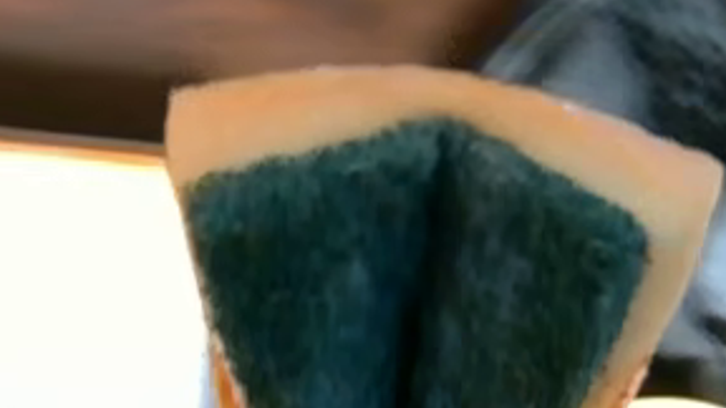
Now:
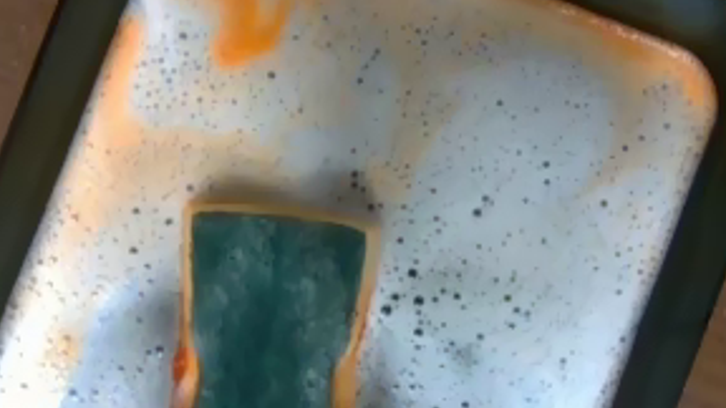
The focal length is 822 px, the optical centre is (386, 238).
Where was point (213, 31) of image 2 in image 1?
out of view
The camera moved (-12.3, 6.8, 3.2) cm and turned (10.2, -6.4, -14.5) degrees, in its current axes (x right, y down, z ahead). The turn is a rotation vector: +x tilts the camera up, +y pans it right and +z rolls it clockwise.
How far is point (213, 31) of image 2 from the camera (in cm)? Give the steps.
Match in image 1: out of view, so can't triangulate
Depth by eye ≈ 24.1 cm
